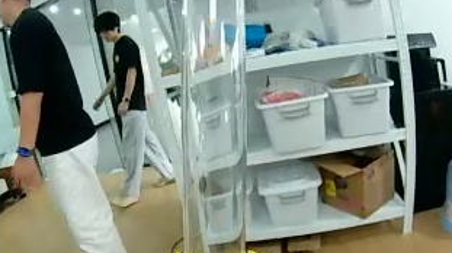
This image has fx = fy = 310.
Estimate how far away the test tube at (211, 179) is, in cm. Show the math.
Real size: about 1.9 cm
Opposite edges: (183, 179), (244, 179)
Size in the image = 244 - 183 = 61 px
Distance = focal length * real size / size in the image = 310 * 1.9 / 61 = 9.7 cm
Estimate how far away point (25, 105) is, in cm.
97.1
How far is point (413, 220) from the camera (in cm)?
148.3
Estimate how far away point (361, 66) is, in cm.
166.1
